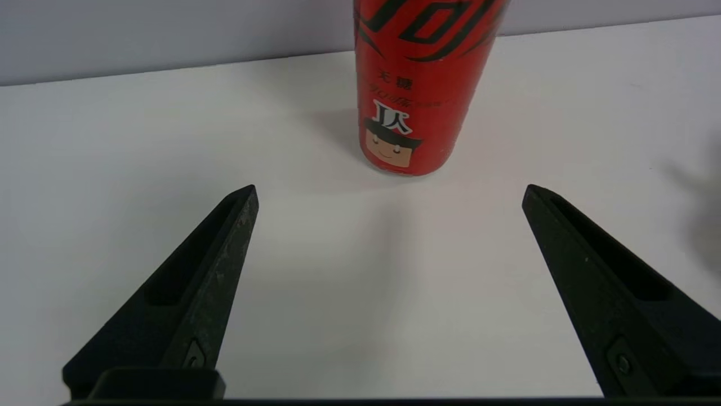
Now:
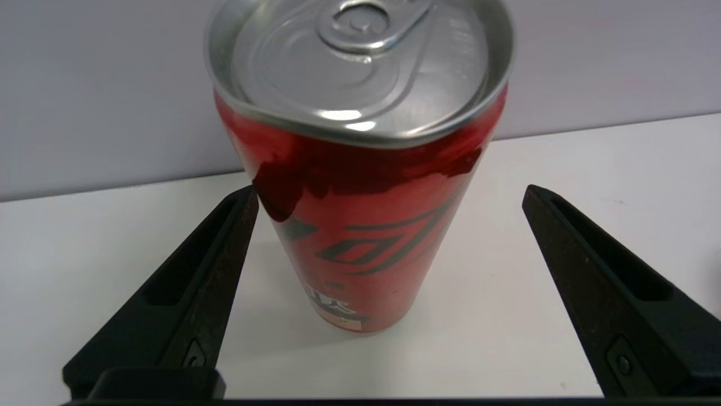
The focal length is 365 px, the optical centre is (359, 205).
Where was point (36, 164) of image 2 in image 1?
[129, 36]
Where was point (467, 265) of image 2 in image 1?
[497, 134]
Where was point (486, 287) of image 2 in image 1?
[513, 150]
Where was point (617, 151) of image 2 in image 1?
[642, 45]
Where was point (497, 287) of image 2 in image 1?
[522, 151]
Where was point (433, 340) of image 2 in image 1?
[466, 188]
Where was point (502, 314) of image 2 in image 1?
[526, 171]
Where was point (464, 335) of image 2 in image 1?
[492, 185]
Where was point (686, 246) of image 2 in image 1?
[696, 125]
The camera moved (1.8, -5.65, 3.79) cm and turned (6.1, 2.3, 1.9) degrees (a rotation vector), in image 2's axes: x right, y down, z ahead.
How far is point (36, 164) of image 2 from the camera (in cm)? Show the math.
Match in image 1: (129, 36)
Lens distortion: small
Corrected for the turn = (129, 36) rotated by (-6.1, -2.3, -1.9) degrees = (113, 85)
Disparity in y = 85 − 164 = -79 px
Pixels from centre = 85 − 205 = -120 px
Depth = (focal length × move down − pixels from centre × move ahead) / disparity = (365 × (-5.65) − (-120) × 3.79) / (-79) = (-2062.25 − (-454.8)) / (-79) = -1607.45 / (-79) = 20.3 cm
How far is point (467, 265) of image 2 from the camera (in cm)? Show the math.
Match in image 1: (497, 134)
Lens distortion: small
Corrected for the turn = (497, 134) rotated by (-6.1, -2.3, -1.9) degrees = (477, 170)
Disparity in y = 170 − 265 = -95 px
Pixels from centre = 170 − 205 = -35 px
Depth = (focal length × move down − pixels from centre × move ahead) / disparity = (365 × (-5.65) − (-35) × 3.79) / (-95) = (-2062.25 − (-132.65)) / (-95) = -1929.6 / (-95) = 20.3 cm
